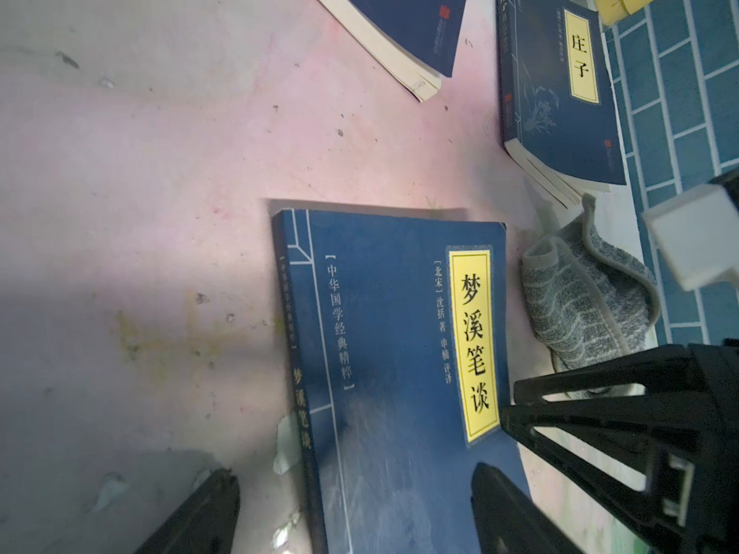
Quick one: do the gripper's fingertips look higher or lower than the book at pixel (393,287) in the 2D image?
The gripper's fingertips are lower in the 2D image.
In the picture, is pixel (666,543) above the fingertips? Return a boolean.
False.
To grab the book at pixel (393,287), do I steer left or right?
Hmm, right.
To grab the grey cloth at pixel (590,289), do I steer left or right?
Hmm, right.
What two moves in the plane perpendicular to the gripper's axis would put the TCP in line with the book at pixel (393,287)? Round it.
Move 2 centimeters to the right and 3 centimeters up.
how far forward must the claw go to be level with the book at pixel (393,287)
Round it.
Roughly 6 centimeters.
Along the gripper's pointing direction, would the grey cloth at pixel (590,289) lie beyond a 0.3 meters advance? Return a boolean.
false
